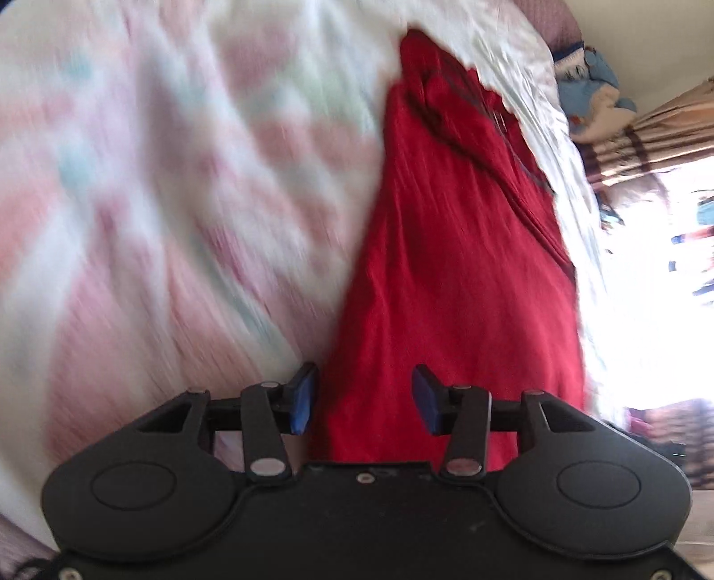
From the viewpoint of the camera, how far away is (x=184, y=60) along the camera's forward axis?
0.536ft

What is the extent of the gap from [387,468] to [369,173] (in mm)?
221

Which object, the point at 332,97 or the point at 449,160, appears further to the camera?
the point at 449,160

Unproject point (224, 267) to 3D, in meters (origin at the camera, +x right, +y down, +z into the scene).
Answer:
(-0.077, -0.011, 0.167)

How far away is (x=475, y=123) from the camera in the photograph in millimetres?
357

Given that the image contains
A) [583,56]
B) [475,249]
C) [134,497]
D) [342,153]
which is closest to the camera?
[134,497]

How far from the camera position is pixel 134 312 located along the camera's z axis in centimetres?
12.7

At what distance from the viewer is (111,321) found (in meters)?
0.118

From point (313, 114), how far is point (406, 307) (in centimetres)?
16.1

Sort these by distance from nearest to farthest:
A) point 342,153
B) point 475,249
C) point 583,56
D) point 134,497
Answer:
point 134,497 → point 342,153 → point 475,249 → point 583,56

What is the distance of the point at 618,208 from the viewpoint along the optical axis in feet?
5.331

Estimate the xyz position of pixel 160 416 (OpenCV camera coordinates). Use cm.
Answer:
(-5.7, 3.5, 7.3)

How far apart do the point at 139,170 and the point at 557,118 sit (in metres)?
1.768

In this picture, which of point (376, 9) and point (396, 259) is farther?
point (376, 9)

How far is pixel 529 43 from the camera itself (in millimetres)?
1222

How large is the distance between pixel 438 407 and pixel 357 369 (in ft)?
0.313

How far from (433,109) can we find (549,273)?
0.935 ft

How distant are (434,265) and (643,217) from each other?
2218 millimetres

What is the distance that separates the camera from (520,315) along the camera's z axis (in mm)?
325

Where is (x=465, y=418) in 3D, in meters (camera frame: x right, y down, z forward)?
(0.026, 0.034, 0.080)

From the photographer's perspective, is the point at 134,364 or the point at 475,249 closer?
the point at 134,364

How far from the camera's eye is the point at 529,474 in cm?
5.3

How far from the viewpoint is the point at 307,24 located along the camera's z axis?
0.789ft
